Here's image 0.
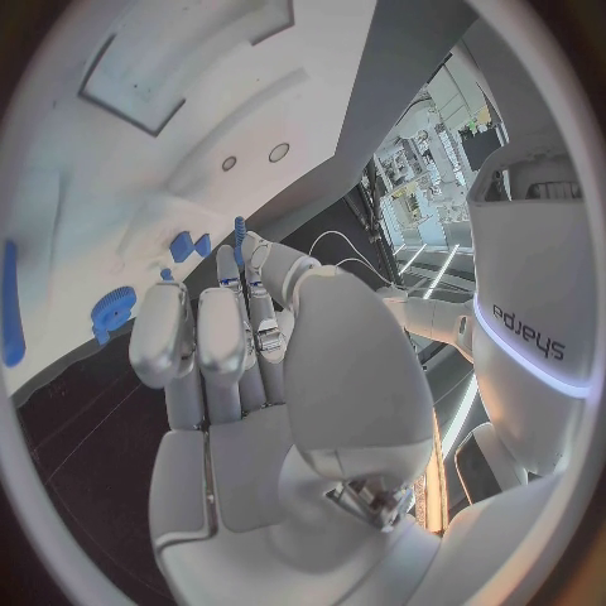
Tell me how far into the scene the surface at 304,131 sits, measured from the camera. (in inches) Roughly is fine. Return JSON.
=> {"estimate_in": 5}
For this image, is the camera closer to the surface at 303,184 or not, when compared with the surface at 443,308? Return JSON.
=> {"estimate": true}
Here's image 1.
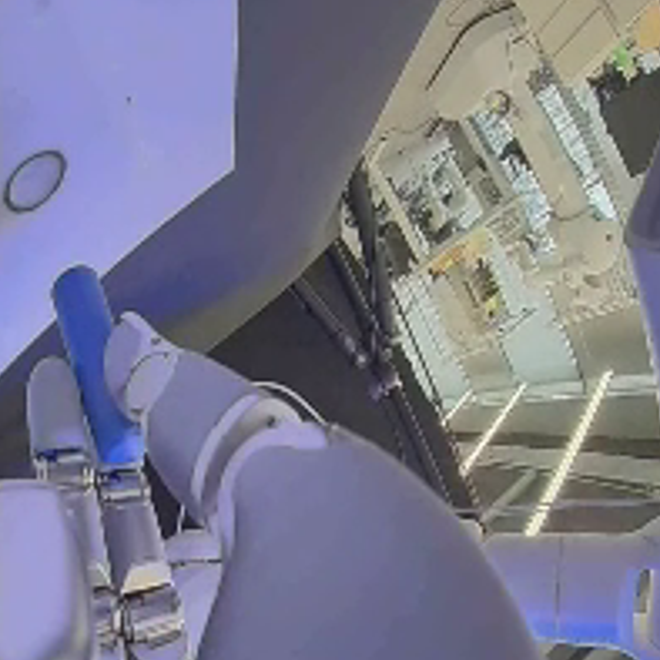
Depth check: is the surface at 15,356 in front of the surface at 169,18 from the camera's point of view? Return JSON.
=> {"estimate": false}
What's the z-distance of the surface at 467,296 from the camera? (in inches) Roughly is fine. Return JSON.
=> {"estimate_in": 126}
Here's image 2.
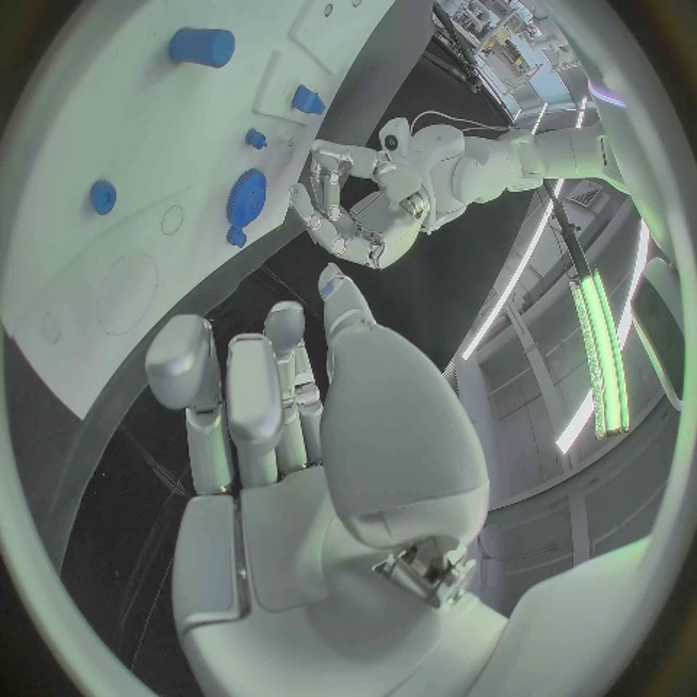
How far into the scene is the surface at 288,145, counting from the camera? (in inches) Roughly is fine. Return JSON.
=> {"estimate_in": 8}
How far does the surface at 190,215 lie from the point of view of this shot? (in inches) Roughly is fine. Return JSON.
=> {"estimate_in": 5}
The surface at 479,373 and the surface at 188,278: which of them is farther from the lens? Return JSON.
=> {"estimate": "surface at 479,373"}
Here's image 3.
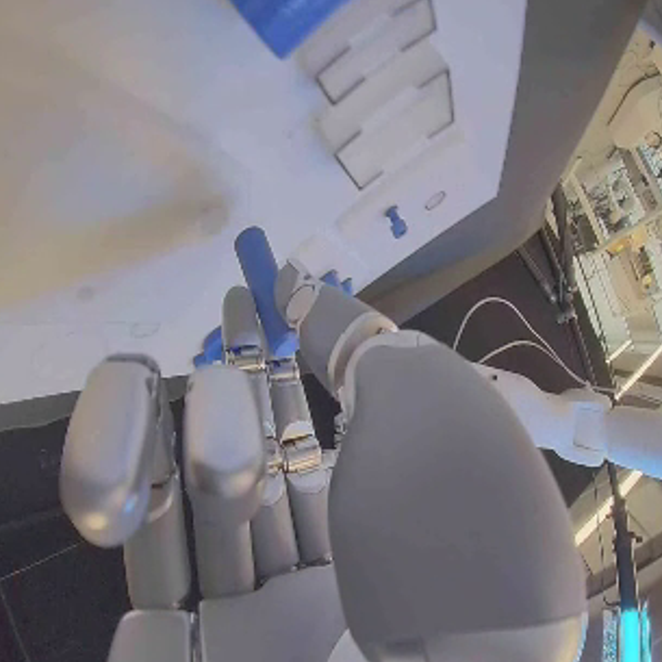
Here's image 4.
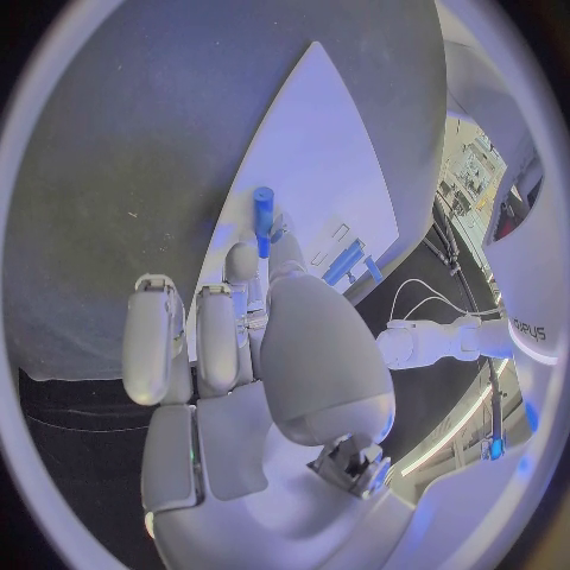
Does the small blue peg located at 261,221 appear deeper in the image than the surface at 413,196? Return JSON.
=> {"estimate": false}
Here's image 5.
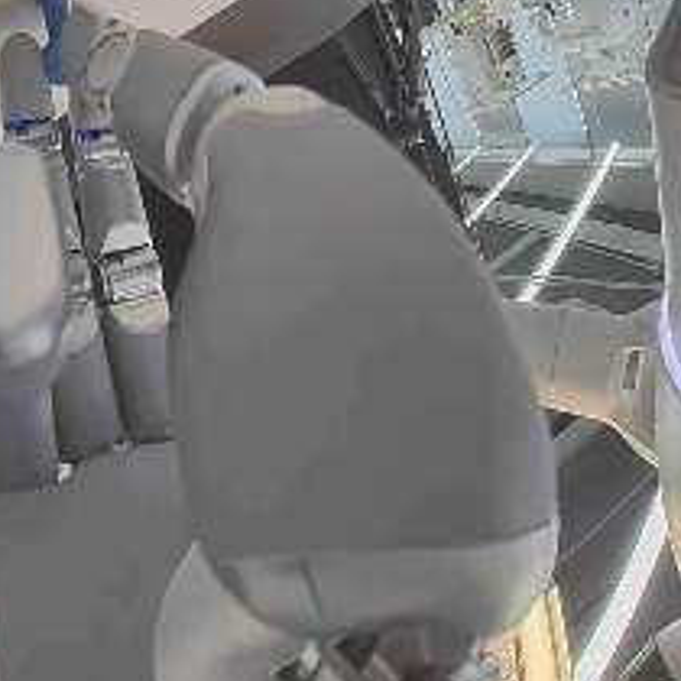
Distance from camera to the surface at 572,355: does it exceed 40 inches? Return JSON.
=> {"estimate": false}
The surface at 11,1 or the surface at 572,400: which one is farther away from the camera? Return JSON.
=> {"estimate": "surface at 572,400"}
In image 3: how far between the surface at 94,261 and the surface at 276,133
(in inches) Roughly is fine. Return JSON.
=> {"estimate_in": 4}
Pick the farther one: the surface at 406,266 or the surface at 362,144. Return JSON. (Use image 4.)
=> {"estimate": "surface at 406,266"}
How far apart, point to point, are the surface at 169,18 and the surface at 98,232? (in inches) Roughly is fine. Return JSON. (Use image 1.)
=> {"estimate_in": 3}
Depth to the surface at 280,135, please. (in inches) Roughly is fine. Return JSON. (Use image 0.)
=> {"estimate_in": 5}
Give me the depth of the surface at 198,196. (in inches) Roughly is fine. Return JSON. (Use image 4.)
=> {"estimate_in": 4}
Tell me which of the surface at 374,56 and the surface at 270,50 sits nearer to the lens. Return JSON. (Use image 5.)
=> {"estimate": "surface at 270,50"}
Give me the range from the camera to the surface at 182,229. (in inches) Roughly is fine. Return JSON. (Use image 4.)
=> {"estimate_in": 4}
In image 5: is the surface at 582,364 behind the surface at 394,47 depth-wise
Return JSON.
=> {"estimate": false}
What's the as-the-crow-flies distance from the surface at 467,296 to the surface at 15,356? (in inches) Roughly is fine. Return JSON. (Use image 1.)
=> {"estimate_in": 126}
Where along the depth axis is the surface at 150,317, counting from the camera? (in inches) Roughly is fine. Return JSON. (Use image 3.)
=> {"estimate_in": 8}
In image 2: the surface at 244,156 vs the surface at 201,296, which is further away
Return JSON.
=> {"estimate": "surface at 201,296"}
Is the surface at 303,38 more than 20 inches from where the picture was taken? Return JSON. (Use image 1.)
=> {"estimate": false}
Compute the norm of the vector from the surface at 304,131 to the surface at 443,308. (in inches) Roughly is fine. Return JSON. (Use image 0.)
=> {"estimate_in": 18}
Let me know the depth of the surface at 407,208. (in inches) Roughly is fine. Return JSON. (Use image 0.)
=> {"estimate_in": 97}
